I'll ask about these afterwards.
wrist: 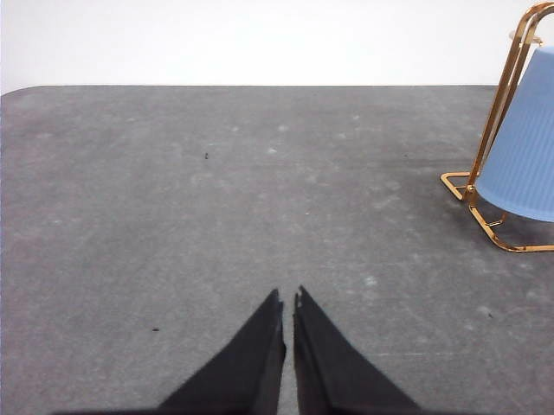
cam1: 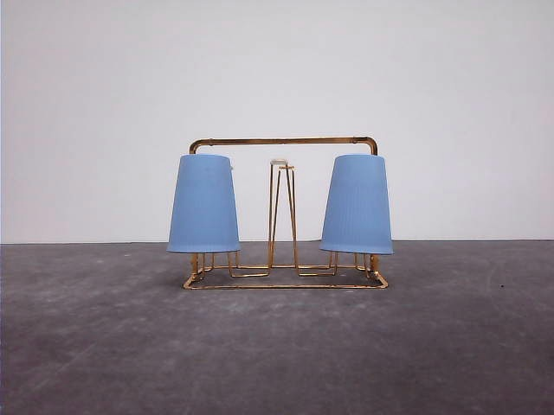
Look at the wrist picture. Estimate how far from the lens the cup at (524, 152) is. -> 28.0 centimeters
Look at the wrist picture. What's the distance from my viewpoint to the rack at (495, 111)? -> 32.6 centimeters
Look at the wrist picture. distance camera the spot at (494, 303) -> 27.4 centimeters
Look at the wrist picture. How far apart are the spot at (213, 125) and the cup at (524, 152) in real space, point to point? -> 37.8 centimeters
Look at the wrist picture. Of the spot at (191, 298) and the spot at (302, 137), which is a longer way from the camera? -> The spot at (302, 137)
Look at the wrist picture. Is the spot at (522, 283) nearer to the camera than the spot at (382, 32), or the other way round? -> The spot at (522, 283)
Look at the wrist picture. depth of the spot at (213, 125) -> 53.5 centimeters
